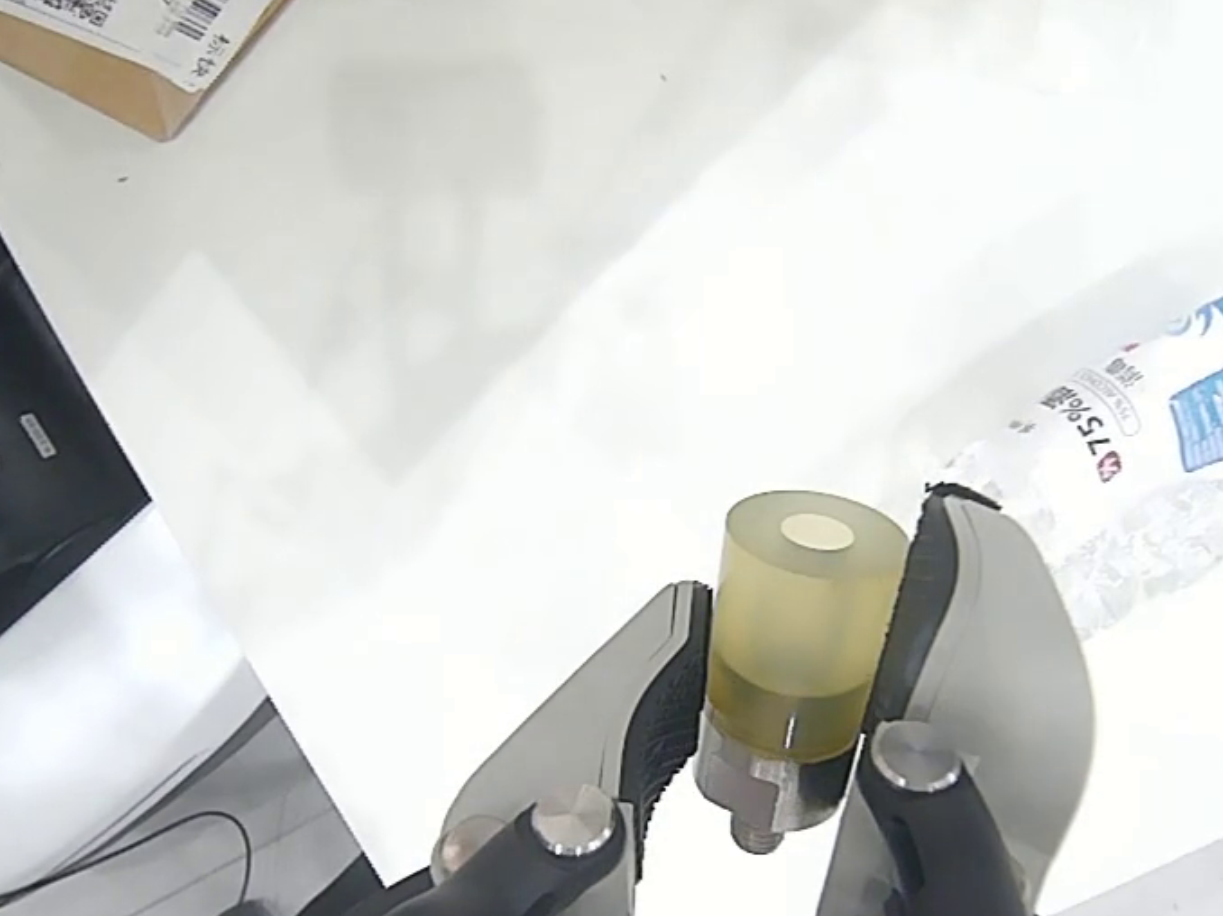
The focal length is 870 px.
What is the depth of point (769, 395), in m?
0.308
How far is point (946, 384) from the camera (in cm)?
30.2
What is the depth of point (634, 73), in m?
0.297
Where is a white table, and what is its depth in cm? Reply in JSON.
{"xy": [780, 9], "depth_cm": 29.0}
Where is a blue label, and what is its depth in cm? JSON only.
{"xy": [1213, 444], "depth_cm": 24.6}
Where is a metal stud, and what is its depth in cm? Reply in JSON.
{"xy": [785, 642], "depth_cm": 10.6}
